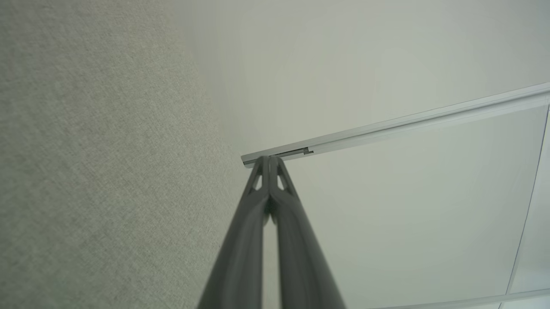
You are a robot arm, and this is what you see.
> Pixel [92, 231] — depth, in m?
0.14
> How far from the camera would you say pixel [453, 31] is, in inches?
22
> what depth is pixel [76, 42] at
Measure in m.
0.16
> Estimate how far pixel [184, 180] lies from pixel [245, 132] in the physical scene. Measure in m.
0.51
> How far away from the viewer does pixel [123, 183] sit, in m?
0.17
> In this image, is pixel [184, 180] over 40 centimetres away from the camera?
no
